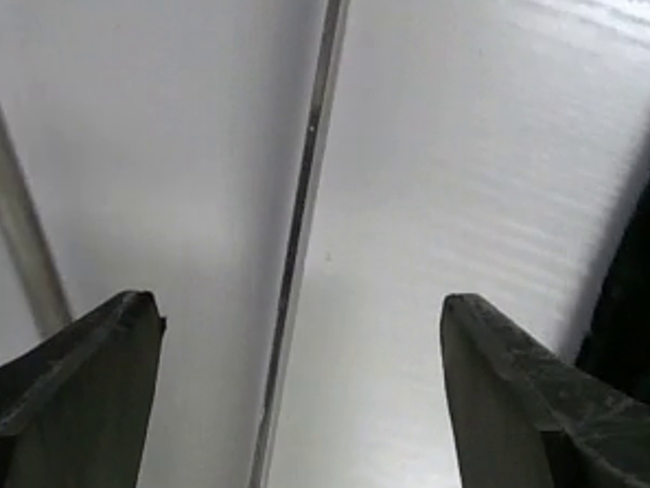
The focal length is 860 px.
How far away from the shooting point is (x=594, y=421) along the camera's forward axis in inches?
3.48

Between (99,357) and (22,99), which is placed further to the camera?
(22,99)

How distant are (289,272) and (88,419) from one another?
0.344ft

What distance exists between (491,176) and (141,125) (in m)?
0.086

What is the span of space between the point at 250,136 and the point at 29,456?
0.127 metres

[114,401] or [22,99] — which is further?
[22,99]

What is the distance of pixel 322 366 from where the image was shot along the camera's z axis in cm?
21.6

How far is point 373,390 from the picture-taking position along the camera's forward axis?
217mm

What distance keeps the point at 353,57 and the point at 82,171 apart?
72 mm

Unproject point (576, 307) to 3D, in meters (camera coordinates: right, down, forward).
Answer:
(0.062, 0.016, 0.212)

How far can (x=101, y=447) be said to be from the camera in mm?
117

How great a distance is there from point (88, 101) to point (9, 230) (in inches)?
1.48

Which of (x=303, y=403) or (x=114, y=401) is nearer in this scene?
(x=114, y=401)

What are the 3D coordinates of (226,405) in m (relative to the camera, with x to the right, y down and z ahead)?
(-0.025, 0.041, 0.217)

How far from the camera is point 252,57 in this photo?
0.205 metres

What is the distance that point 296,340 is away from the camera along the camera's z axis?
0.706 feet

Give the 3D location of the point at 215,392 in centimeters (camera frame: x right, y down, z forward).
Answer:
(-2.8, 3.7, 21.7)

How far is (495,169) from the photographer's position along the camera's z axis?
0.682 ft

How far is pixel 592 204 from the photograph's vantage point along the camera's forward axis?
0.208 meters

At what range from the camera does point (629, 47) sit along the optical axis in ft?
0.666

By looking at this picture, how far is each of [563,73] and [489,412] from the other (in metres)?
0.118
